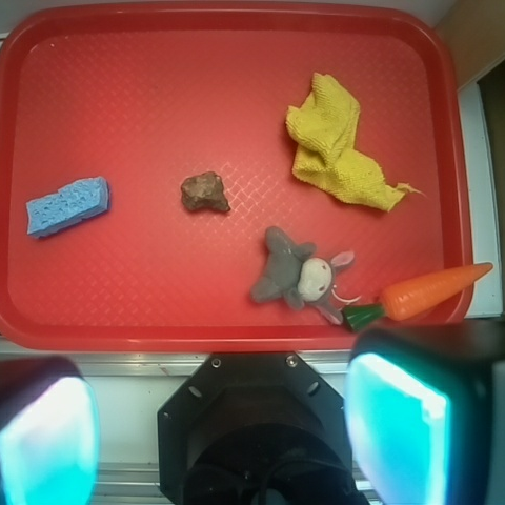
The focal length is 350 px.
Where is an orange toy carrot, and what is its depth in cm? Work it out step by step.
Position in the image: (426, 291)
Edge pixels: (413, 279), (424, 311)
Apparent size = √((424 − 413)² + (311 − 279)²) = 34 px
Actual size ≈ 2.7 cm
Distance = focal length × actual size ÷ apparent size = 350 × 2.7 ÷ 34 = 27.8 cm
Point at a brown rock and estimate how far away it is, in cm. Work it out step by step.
Position in the image: (205, 192)
Edge pixels: (181, 192), (224, 192)
Apparent size = 224 − 181 = 43 px
Actual size ≈ 3.4 cm
Distance = focal length × actual size ÷ apparent size = 350 × 3.4 ÷ 43 = 27.7 cm
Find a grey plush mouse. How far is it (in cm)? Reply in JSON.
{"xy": [297, 269], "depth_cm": 26.3}
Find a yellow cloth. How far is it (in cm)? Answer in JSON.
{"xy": [337, 147], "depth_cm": 26.4}
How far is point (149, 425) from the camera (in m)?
0.281
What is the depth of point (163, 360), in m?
0.282
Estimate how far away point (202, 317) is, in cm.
28.7
